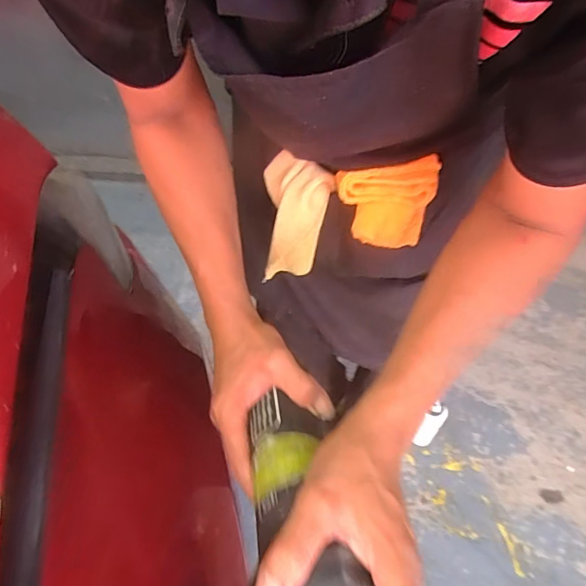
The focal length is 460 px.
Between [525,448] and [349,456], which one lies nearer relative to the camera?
[349,456]

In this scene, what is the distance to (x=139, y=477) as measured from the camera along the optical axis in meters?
0.416

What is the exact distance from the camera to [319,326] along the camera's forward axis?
0.708m

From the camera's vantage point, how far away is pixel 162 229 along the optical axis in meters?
1.723

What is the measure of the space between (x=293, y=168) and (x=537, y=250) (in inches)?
10.92

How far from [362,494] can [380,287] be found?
1.265 feet

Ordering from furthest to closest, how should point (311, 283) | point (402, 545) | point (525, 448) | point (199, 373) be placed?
1. point (525, 448)
2. point (311, 283)
3. point (199, 373)
4. point (402, 545)

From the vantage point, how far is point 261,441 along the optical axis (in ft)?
1.132

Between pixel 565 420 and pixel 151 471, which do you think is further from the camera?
pixel 565 420

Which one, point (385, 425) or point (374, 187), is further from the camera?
point (374, 187)

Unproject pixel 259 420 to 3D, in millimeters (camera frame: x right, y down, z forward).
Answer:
(-27, 102, 366)

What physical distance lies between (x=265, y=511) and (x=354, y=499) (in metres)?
0.068

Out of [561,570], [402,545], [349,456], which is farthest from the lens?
[561,570]

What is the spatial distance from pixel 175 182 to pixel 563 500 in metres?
1.276

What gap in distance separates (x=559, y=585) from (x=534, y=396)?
47.5 cm

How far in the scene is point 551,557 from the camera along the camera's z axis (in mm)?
1087

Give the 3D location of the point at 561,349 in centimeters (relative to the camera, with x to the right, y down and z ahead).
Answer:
(85.9, 18.0, 146.5)

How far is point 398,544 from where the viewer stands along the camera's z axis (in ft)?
0.840

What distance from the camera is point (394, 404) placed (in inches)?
12.34

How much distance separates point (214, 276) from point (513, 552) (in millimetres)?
1096

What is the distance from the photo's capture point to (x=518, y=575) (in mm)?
1058

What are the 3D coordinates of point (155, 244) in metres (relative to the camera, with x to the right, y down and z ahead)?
(-0.484, -0.172, 1.616)

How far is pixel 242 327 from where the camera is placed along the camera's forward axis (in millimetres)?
402
